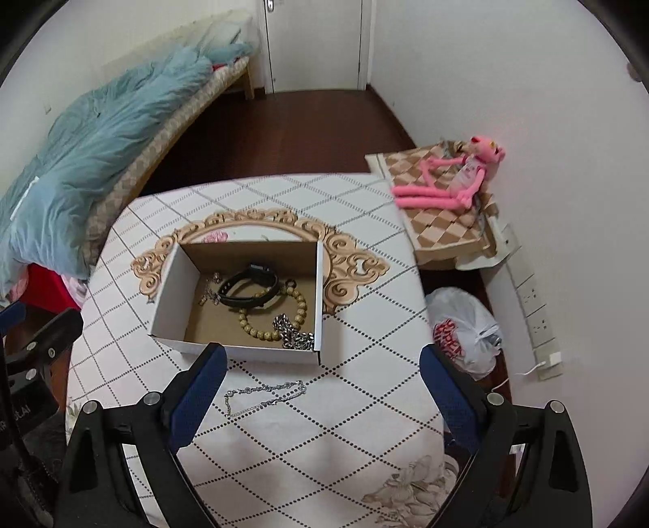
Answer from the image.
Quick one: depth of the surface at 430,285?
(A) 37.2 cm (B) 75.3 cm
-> (B)
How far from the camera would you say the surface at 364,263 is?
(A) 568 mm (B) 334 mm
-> (B)
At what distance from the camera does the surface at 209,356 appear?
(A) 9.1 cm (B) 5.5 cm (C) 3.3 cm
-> (A)
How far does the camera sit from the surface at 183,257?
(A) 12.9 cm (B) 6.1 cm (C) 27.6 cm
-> (C)
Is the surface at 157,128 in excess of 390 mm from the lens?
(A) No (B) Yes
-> (B)
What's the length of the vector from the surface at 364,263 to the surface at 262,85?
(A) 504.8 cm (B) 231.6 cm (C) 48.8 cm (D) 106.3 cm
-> (B)
